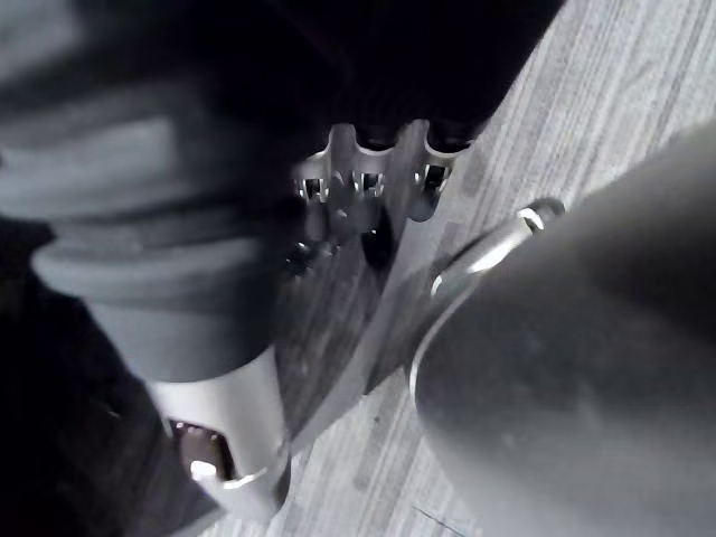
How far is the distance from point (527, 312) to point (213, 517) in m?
0.190

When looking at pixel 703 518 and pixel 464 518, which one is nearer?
pixel 703 518

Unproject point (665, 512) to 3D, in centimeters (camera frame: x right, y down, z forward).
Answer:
(6.2, 4.6, 6.4)

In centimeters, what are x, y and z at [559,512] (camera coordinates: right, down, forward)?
(5.1, 5.7, 8.2)

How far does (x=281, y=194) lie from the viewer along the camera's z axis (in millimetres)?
55

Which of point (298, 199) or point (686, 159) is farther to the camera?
point (686, 159)

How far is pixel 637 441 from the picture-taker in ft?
0.226

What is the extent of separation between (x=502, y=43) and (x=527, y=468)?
0.338 feet

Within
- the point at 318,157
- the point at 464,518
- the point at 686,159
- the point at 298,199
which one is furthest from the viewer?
the point at 464,518

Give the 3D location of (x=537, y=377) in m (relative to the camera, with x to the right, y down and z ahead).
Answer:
(0.050, 0.026, 0.090)

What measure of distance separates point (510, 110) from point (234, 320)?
2.049 feet

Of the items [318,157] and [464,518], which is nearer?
[318,157]

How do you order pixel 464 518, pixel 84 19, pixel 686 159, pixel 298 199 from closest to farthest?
pixel 84 19
pixel 298 199
pixel 686 159
pixel 464 518

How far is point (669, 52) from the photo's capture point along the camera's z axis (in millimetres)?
469

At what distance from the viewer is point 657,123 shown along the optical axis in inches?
18.68

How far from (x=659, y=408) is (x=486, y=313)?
0.052m

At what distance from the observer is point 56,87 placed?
36 mm

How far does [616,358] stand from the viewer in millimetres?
75

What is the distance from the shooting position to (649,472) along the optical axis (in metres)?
0.067

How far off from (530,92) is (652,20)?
18.4 cm

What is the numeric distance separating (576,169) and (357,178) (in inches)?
19.23

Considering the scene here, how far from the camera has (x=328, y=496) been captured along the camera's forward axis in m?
0.644

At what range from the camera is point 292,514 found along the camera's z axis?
2.200 feet
